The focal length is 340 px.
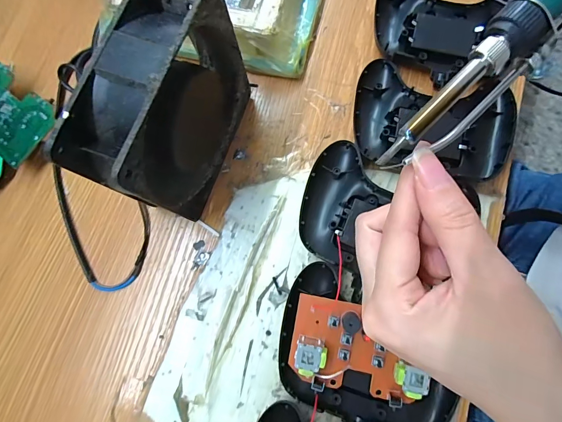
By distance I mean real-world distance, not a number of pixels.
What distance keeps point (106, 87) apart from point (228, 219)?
0.13 metres

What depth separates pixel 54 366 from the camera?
26.0 centimetres

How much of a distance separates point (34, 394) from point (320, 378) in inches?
8.12

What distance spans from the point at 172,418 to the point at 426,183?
0.757 ft

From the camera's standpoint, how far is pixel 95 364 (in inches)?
10.10

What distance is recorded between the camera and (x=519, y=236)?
314mm

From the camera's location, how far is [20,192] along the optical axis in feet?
0.94

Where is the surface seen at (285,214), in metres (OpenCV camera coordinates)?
(0.005, 0.002, 0.266)

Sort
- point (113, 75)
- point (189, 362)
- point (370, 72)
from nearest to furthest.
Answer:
point (113, 75) → point (189, 362) → point (370, 72)

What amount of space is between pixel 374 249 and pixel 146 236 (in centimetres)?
18.9

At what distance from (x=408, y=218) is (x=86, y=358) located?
0.25 meters

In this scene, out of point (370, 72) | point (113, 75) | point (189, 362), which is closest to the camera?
point (113, 75)

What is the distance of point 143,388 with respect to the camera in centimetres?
24.8

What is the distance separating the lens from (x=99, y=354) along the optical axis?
10.17 inches

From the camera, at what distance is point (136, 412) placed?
0.25m

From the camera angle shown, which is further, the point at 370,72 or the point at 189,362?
the point at 370,72

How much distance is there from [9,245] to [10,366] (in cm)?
9.0

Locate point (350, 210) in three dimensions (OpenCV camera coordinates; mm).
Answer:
(52, 0, 248)

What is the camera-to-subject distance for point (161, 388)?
248 millimetres

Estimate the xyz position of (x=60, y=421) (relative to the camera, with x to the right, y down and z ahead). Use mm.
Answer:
(-154, 147, 252)

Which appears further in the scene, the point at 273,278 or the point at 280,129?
the point at 280,129

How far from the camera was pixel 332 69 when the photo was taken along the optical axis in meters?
0.29
